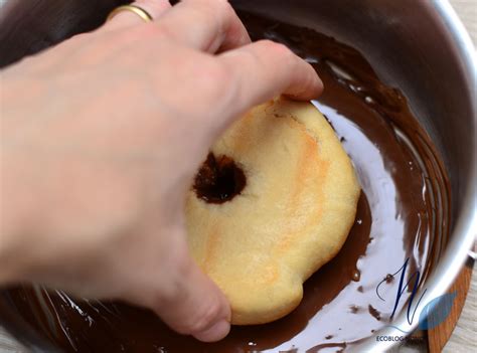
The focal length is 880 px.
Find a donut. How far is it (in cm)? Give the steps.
Location: (270, 208)
Edge pixels: (237, 323), (300, 104)
Apparent span = √((300 − 237)² + (323 − 104)²) = 228 px
True span ≈ 9.4 cm
Depth = focal length × true span / apparent span = 880 × 9.4 / 228 = 36.3 cm
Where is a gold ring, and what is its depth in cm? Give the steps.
Location: (131, 9)
Edge pixels: (111, 11), (151, 16)
Apparent span = √((151 − 111)² + (16 − 11)²) = 40 px
True span ≈ 1.6 cm
Depth = focal length × true span / apparent span = 880 × 1.6 / 40 = 35.2 cm
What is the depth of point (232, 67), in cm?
29.8
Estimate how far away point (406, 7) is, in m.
0.376
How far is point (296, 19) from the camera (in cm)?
42.2
